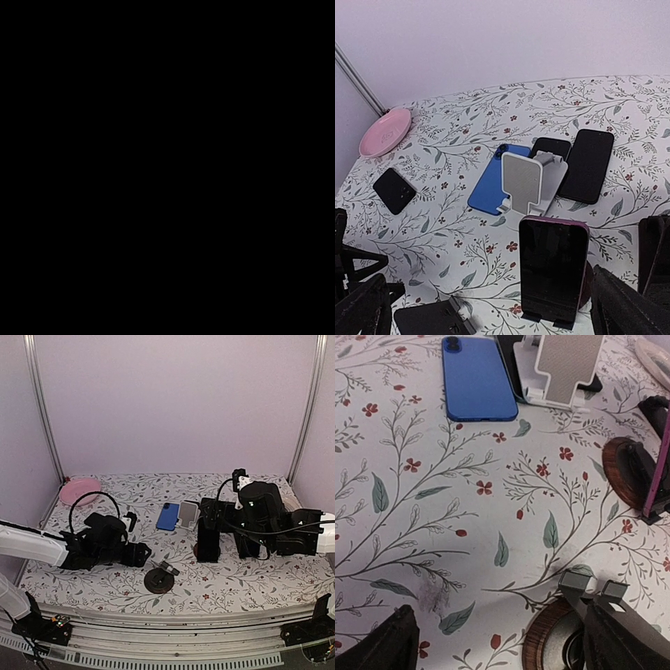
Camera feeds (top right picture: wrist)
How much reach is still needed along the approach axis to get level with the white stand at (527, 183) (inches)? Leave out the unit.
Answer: 8.5
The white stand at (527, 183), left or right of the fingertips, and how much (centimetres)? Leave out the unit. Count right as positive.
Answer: +5.4
